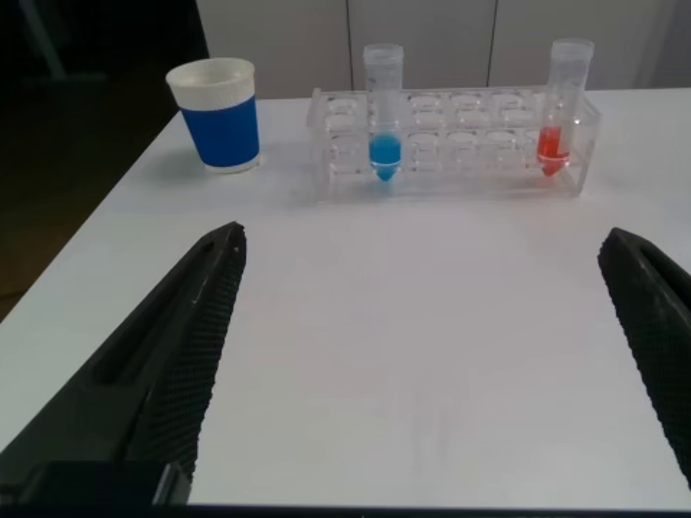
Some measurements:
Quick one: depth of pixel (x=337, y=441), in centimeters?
Approximately 24.6 cm.
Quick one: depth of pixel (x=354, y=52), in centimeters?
Approximately 132.3 cm.
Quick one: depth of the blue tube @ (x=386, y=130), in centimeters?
Approximately 38.9 cm.
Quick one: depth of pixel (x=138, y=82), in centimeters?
Approximately 295.4 cm.
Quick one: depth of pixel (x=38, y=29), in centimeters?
Approximately 298.4 cm.
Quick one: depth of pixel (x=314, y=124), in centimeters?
Approximately 38.9 cm.
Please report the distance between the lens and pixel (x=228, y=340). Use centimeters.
Approximately 30.7 cm.
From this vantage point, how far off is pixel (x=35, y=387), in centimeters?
Approximately 29.1 cm.
